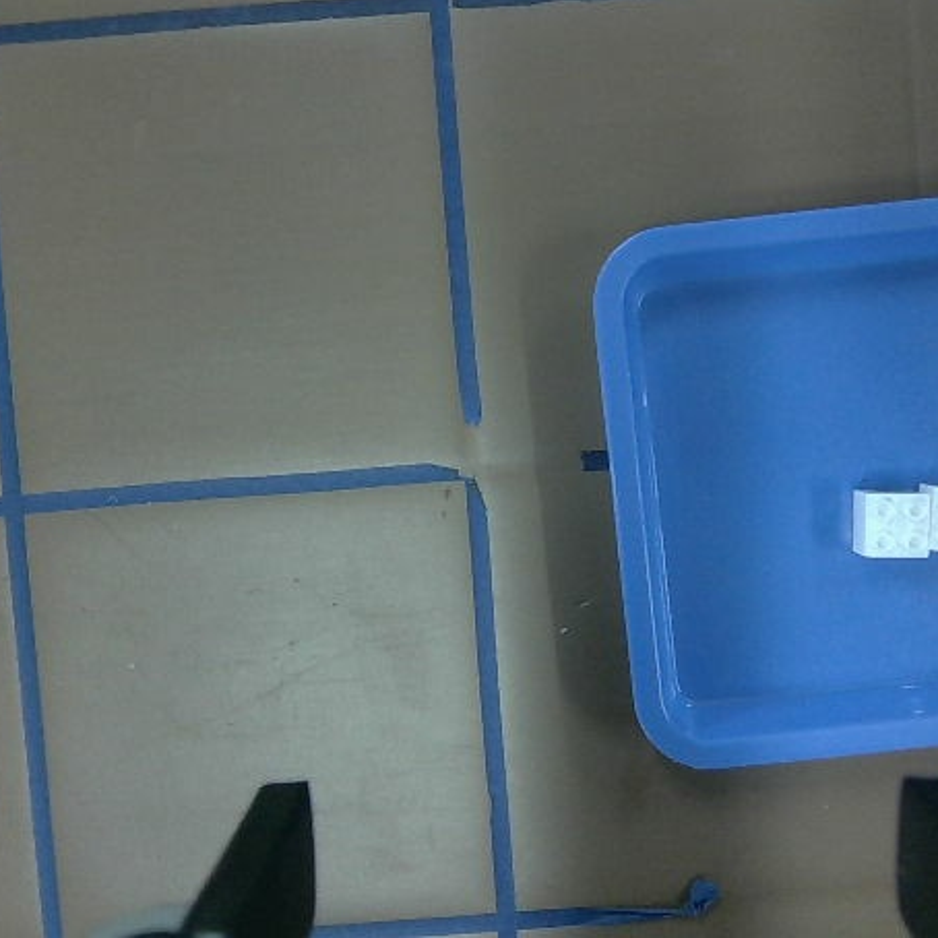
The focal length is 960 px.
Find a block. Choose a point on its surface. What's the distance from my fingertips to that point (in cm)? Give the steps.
Where the fingertips would meet: pixel (610, 788), depth ≈ 16.0 cm
Block: pixel (891, 523), depth ≈ 47.8 cm
Ahead = object depth - fingertip depth = 47.8 - 16.0 = 31.8 cm
Right of the fingertips ≈ 16.4 cm
Down from the fingertips ≈ -1.7 cm
Total distance = √(ahead² + right² + down²) = √(31.8² + 16.4² + (-1.7)²) = 35.8 cm
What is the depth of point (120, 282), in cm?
49.5
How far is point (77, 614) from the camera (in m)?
0.501
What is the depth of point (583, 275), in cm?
49.4
